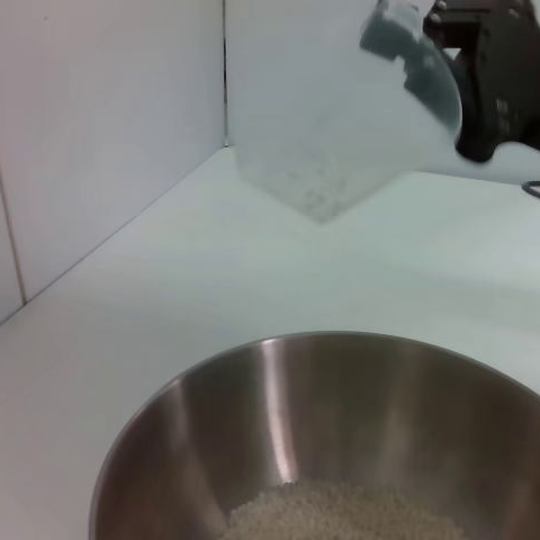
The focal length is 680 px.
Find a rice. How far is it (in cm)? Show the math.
Pixel: (303, 511)
Edges: (233, 510), (430, 510)
Apparent size = 430 - 233 = 197 px
Physical size ≈ 10.8 cm
Depth = focal length × physical size / apparent size = 680 × 10.8 / 197 = 37.3 cm
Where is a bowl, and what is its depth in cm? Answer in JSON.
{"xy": [360, 410], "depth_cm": 39.6}
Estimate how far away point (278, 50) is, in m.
0.798
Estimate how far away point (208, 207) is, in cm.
71.7
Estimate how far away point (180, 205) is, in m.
0.721
